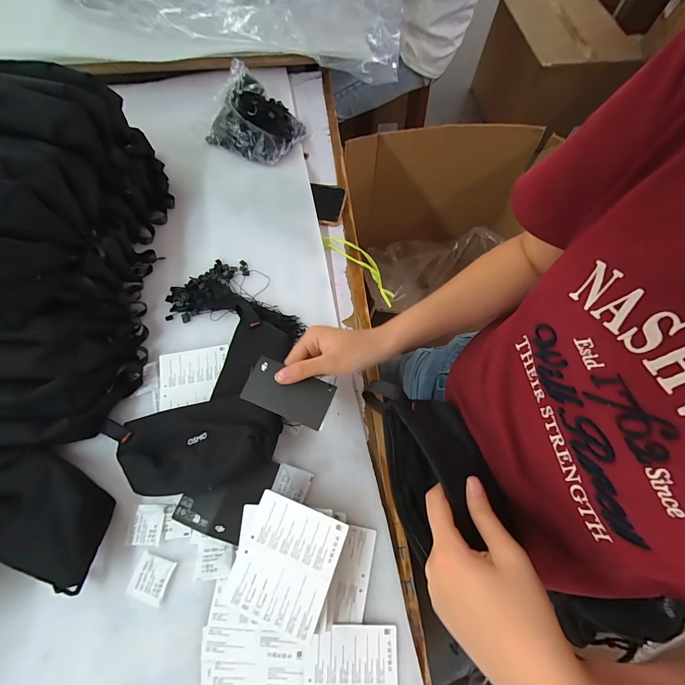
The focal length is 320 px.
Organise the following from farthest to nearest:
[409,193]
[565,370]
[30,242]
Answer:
1. [409,193]
2. [30,242]
3. [565,370]

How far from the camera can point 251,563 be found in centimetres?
30.2

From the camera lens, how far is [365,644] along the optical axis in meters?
0.32

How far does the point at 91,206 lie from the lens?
0.42m

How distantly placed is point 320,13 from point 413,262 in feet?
2.39

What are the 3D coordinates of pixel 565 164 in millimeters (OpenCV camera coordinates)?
(174, -139, 248)

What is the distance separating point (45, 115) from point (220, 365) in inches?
13.78

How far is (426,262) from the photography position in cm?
118.3

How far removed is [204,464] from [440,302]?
0.31m

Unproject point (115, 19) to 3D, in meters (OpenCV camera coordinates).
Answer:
(-0.446, -0.635, 0.623)

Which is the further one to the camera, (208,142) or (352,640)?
(208,142)

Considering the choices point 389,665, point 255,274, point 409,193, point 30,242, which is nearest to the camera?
point 389,665

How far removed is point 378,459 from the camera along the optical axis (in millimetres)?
386

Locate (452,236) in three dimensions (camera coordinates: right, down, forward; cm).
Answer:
(41.2, -40.0, 119.3)

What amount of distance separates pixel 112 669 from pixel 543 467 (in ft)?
1.50

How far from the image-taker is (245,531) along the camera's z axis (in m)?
0.31

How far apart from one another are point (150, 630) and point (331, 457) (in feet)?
0.82

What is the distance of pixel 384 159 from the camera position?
0.92 metres

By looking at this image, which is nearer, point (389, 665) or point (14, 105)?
point (389, 665)

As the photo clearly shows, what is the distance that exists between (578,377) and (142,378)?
18.56 inches

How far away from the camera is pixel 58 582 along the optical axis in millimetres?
302

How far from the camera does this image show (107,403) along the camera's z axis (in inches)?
15.12

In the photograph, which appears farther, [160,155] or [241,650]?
[160,155]
